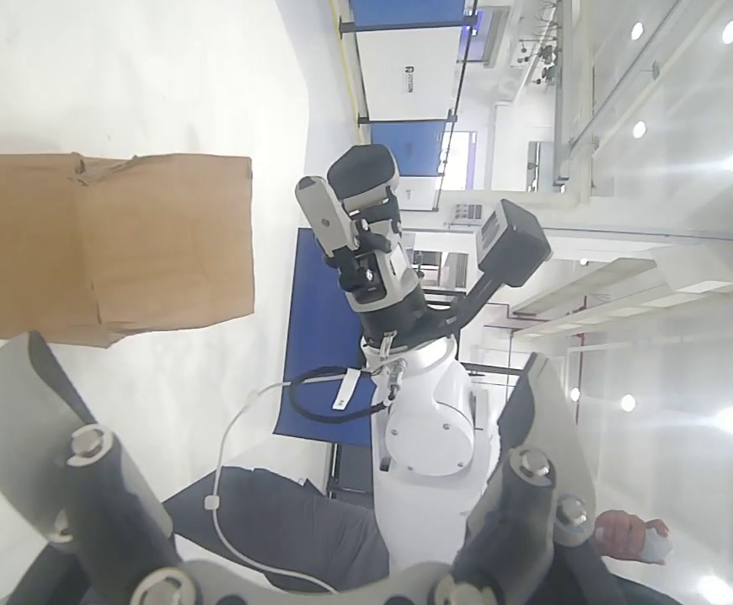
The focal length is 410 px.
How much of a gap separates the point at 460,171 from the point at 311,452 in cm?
502.9

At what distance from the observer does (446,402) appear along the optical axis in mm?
347

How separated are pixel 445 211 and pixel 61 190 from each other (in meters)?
6.49

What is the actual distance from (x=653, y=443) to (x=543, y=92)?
530.7cm

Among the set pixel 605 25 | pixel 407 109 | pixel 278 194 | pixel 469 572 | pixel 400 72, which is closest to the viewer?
pixel 469 572

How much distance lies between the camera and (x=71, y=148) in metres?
0.22

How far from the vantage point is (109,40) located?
249 millimetres

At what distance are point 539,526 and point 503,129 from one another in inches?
292.02

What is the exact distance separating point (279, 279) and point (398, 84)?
14.173 feet

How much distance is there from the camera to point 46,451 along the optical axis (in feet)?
0.24

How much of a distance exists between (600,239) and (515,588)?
6521 mm

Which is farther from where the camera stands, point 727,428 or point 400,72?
point 727,428

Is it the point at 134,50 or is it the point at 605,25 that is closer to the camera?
the point at 134,50

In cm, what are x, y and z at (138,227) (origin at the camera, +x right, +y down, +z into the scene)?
(-9.2, -3.1, 15.6)

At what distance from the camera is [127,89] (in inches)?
10.62

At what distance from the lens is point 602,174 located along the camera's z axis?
6.45m

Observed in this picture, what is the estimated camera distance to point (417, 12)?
3491 millimetres

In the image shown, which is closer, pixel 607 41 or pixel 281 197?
pixel 281 197

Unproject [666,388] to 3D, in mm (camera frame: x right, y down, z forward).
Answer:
(4161, 1198, 5806)

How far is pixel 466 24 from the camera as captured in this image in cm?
360.1

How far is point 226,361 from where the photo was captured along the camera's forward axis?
456 mm

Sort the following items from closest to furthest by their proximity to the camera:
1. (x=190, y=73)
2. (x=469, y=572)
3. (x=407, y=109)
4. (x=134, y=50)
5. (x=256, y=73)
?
(x=469, y=572)
(x=134, y=50)
(x=190, y=73)
(x=256, y=73)
(x=407, y=109)

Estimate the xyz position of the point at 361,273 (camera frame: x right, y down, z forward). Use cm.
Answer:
(-0.3, -2.0, 28.3)
